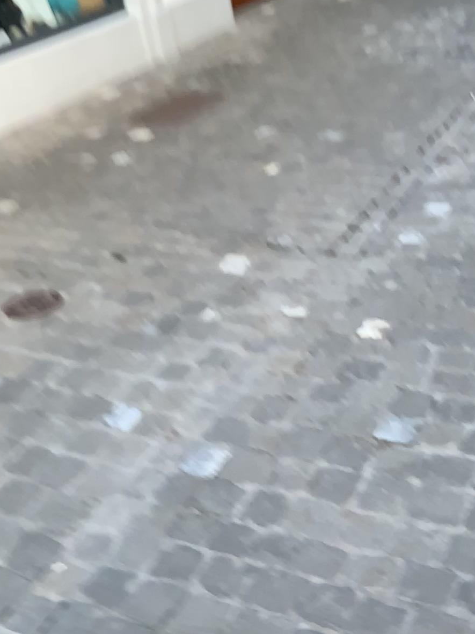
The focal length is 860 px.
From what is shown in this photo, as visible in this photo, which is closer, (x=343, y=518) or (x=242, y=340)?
(x=343, y=518)

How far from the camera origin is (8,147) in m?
4.28

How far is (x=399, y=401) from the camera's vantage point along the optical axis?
2.05 metres

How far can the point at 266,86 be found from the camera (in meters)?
4.49

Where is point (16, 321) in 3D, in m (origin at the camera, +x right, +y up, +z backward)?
(-0.68, -0.01, -2.70)

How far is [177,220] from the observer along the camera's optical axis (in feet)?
10.5

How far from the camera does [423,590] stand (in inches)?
61.4

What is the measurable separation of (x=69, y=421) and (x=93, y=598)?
0.59m

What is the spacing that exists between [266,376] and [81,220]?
1.40m

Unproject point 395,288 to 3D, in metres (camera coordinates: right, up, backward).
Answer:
(0.46, 0.08, -2.51)

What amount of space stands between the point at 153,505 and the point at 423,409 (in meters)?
0.64

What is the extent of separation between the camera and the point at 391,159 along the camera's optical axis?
11.1 ft

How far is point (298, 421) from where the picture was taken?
2.06 metres

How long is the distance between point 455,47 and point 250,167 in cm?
179

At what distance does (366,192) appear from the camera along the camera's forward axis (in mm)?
3159

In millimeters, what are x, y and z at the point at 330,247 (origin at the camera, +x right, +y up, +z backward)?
(306, 225, -2817)

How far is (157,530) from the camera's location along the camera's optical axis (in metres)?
1.83

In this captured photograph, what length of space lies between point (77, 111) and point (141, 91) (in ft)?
1.29

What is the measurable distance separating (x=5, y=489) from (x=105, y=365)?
50 cm
